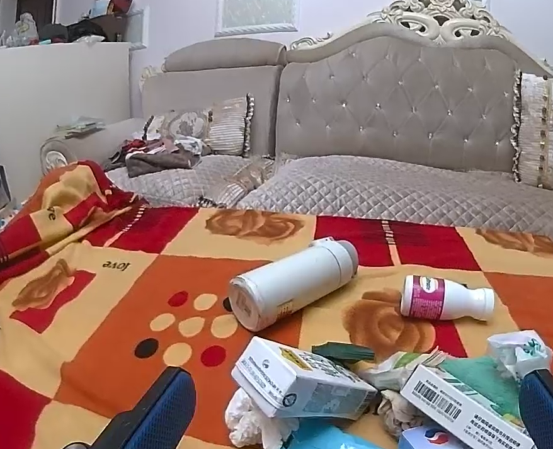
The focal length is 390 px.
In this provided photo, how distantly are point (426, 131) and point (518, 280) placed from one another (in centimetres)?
125.0

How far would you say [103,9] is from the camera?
1945 mm

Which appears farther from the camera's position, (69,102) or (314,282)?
(69,102)

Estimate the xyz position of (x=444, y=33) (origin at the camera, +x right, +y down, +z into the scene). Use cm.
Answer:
(76.5, -97.0, 161.5)

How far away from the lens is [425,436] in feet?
0.751

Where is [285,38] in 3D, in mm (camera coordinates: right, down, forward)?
(8, -1016, 1952)

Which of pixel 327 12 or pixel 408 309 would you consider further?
pixel 327 12

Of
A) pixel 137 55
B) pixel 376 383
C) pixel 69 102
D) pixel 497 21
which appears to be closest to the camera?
pixel 376 383

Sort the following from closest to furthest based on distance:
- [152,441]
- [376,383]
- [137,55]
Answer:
[152,441], [376,383], [137,55]

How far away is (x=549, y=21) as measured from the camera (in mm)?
1447

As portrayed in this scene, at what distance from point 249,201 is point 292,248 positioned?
746mm

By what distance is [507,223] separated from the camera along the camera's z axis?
3.570ft

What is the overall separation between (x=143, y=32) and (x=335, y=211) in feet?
6.140

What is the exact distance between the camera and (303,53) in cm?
183.6

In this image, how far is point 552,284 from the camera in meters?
0.470

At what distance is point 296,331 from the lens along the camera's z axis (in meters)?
0.425

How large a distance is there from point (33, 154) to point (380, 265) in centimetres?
175.4

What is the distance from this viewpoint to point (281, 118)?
1.891 m

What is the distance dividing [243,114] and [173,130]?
37.1 centimetres

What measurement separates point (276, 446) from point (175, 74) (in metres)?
2.188

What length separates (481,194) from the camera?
1.210m

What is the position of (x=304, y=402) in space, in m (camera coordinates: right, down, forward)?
(0.015, 0.115, 0.235)
